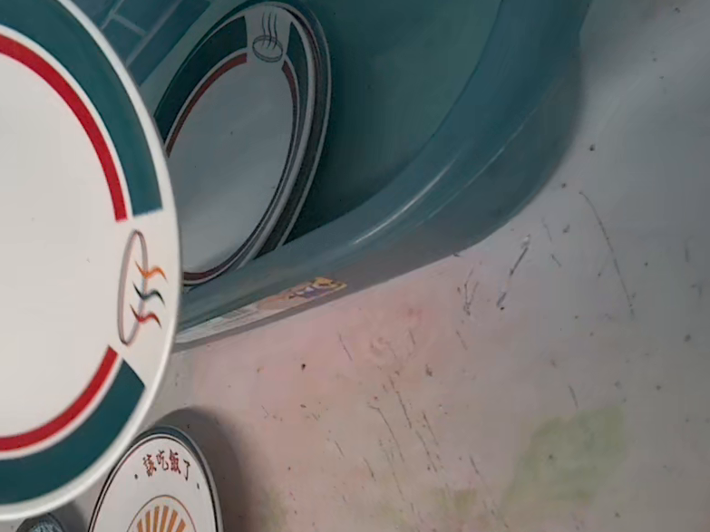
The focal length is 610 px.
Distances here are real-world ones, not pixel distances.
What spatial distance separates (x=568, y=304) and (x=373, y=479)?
0.342 feet

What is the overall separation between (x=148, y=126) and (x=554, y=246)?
165mm

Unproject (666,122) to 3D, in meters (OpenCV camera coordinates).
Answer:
(0.100, -0.042, 0.264)

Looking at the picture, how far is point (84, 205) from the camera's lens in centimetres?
18.7

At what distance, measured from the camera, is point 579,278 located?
0.860 feet

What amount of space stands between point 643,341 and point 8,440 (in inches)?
8.69

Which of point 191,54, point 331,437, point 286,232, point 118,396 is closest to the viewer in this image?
point 118,396

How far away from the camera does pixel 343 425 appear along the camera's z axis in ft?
1.005

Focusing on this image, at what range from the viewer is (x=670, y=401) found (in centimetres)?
23.2

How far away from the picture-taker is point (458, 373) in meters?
0.279

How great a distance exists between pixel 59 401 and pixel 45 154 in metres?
0.077

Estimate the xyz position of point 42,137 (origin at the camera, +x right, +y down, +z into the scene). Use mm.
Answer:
(-101, -41, 189)

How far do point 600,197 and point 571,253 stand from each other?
0.020 meters

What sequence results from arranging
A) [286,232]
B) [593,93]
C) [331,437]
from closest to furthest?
[593,93]
[331,437]
[286,232]

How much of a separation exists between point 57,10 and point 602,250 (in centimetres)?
20.3

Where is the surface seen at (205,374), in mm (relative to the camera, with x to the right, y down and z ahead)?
(-96, 65, 388)

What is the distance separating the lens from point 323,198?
1.174 feet

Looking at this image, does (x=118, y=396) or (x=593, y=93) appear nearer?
(x=118, y=396)

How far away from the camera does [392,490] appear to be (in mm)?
279

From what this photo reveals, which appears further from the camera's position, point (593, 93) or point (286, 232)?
point (286, 232)

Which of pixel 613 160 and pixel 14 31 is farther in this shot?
pixel 613 160

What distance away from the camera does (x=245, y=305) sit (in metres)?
0.256

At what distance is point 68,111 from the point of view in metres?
0.185
